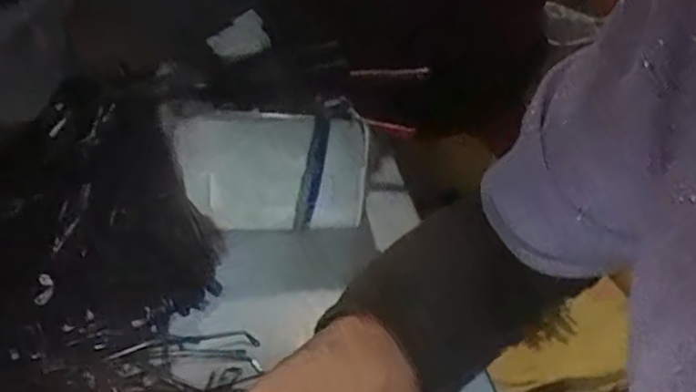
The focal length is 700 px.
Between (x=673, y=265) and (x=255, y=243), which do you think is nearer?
(x=673, y=265)

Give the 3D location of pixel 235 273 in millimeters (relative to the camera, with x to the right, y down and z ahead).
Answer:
(-68, 47, 426)

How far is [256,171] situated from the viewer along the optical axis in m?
0.45

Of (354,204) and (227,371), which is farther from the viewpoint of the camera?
(354,204)

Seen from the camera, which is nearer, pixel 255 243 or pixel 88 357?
pixel 88 357

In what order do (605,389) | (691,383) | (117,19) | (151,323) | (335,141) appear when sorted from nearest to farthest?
(691,383)
(151,323)
(335,141)
(117,19)
(605,389)

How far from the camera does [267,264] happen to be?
17.36 inches

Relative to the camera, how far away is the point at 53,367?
13.42 inches

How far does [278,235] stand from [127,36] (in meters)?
0.23

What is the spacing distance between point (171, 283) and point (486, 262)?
0.576 feet

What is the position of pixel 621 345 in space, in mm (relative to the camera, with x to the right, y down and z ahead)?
(250, 136, 640)

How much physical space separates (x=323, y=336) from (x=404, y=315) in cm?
5.8

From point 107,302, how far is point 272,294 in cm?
9.3

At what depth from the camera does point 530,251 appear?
1.056 ft

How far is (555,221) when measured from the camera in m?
0.30

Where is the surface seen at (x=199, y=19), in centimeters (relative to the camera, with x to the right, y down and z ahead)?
(-13.0, -15.5, 61.6)

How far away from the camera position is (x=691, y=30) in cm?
21.7

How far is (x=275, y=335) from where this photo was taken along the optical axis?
41.3 cm

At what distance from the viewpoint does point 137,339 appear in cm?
37.5

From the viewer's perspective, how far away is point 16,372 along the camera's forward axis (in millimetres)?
338

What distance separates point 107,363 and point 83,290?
4.7cm

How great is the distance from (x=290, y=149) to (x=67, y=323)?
6.55 inches

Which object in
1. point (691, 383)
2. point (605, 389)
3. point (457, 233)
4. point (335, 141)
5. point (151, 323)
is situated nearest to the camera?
point (691, 383)
